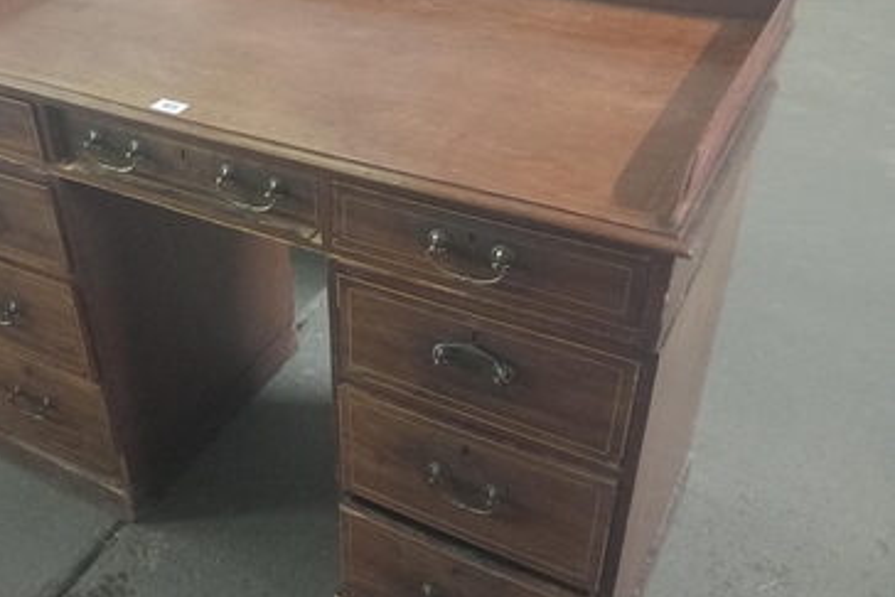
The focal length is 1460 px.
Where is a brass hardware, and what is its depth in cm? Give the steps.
Position in the image: (443, 246)
Edges: (426, 249), (505, 271)
Span in pixels = √((505 - 426)² + (271 - 249)²) = 82 px
True span ≈ 9.5 cm
Depth = focal length × true span / span in pixels = 1460 × 9.5 / 82 = 169.1 cm
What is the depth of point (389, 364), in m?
1.877
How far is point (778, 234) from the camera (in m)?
3.068
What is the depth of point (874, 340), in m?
2.709
